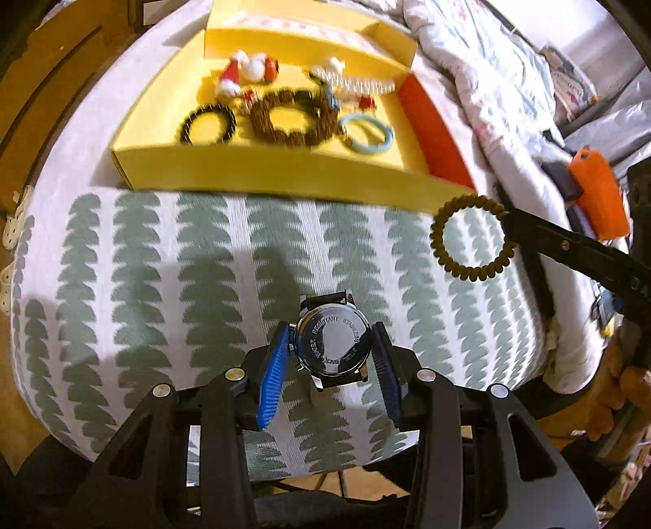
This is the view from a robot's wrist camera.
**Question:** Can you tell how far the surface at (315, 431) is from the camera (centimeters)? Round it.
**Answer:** 17

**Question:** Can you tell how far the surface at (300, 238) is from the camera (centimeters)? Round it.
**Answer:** 21

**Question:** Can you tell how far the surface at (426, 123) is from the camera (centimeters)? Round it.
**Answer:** 28

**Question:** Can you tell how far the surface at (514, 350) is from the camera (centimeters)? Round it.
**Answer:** 27

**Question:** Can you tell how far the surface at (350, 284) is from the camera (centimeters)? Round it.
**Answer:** 22

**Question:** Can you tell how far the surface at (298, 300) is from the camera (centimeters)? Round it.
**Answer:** 20

